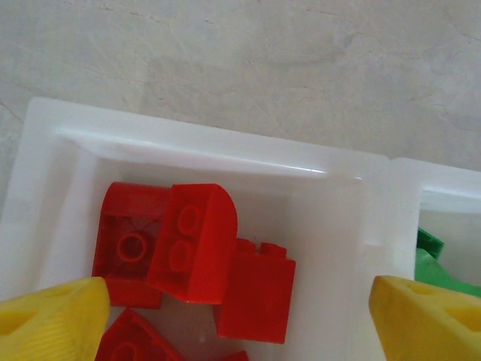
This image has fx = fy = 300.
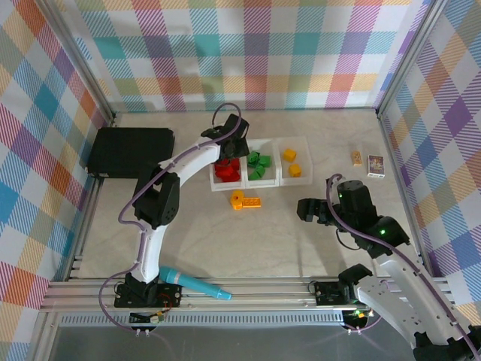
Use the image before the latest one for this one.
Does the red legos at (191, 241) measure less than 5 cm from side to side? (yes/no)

Yes.

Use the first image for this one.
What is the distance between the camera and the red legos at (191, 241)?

12.3 cm.

